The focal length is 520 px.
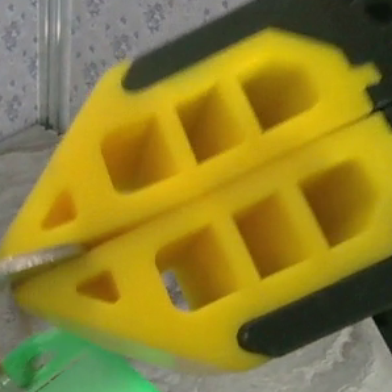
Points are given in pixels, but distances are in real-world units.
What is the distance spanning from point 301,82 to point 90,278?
0.044 metres

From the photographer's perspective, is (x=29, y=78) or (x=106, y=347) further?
(x=29, y=78)

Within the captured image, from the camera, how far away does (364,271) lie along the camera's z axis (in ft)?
0.238

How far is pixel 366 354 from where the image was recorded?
587mm

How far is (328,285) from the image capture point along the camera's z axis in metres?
0.073

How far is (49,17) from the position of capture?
870 millimetres

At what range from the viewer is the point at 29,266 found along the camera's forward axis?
0.244 ft

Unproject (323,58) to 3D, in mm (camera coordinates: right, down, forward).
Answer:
(20, -21, 78)

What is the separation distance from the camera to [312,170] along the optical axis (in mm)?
76

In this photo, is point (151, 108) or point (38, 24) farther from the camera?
point (38, 24)

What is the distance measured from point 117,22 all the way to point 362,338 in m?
0.606

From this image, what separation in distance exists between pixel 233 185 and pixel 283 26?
27mm

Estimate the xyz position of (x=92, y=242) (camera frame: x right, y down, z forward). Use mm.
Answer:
(-15, 7, 77)

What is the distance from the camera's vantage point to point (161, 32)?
81.8 centimetres

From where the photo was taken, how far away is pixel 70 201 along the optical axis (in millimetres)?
79

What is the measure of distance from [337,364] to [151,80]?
1.810ft

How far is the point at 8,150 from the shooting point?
84.1 cm

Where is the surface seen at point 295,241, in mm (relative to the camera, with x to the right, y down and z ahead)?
(14, 6, 75)

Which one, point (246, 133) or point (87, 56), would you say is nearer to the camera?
point (246, 133)

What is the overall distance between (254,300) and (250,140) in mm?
23

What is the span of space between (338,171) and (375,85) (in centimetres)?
1.4
